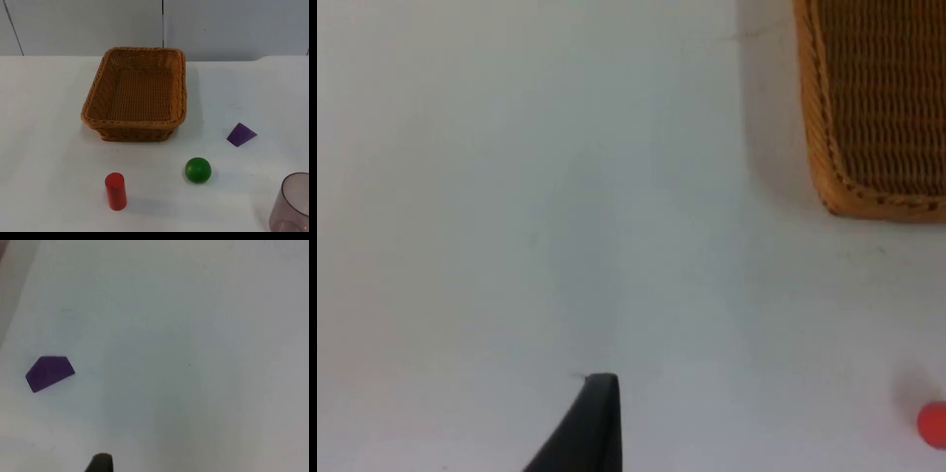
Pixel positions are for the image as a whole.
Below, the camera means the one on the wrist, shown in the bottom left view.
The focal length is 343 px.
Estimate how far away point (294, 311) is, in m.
0.497
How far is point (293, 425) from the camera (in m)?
0.424
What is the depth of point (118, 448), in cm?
40.9
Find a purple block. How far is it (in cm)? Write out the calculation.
Location: (50, 374)
Edges: (26, 380), (68, 360)
Size in pixels = √((68 - 26)² + (380 - 360)²) = 47 px
Actual size ≈ 5.9 cm
Depth = focal length · actual size / size in pixels = 343 · 5.9 / 47 = 43.1 cm
